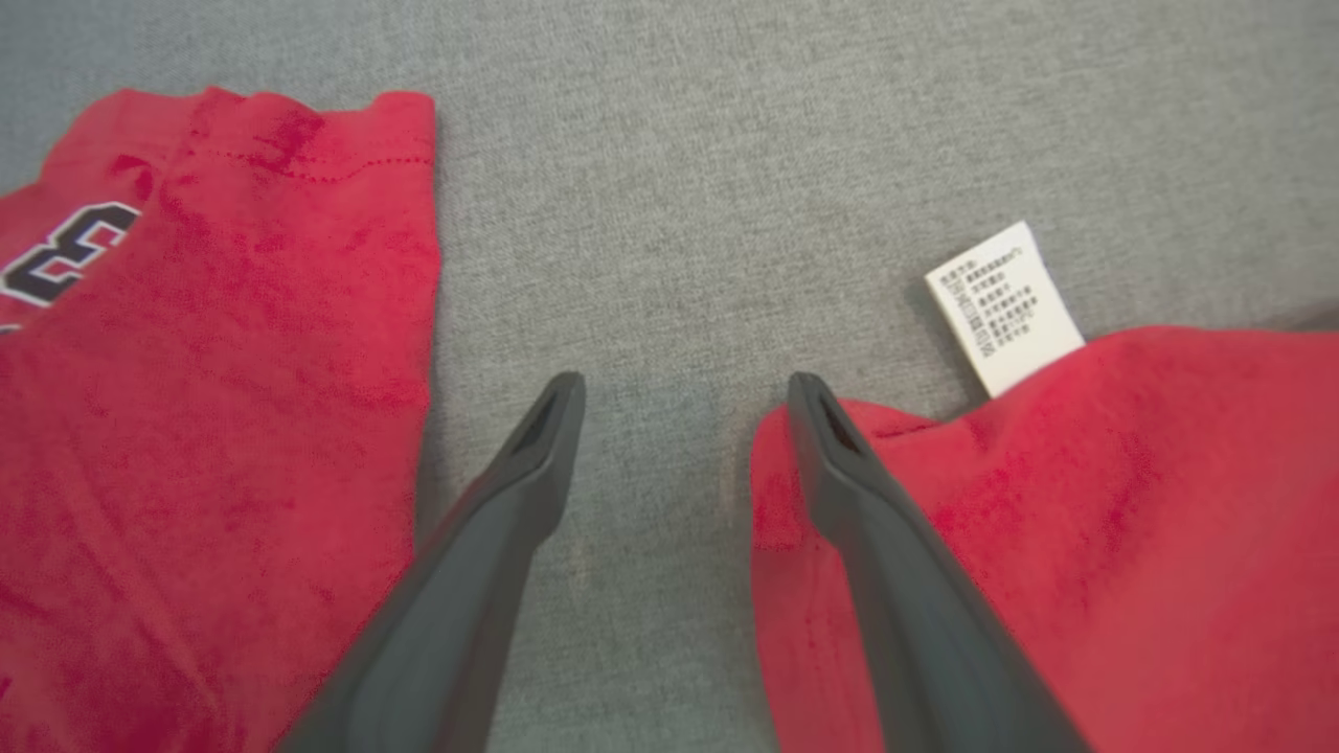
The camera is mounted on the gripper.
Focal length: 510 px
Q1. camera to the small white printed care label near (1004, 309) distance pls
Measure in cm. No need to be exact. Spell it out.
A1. eleven centimetres

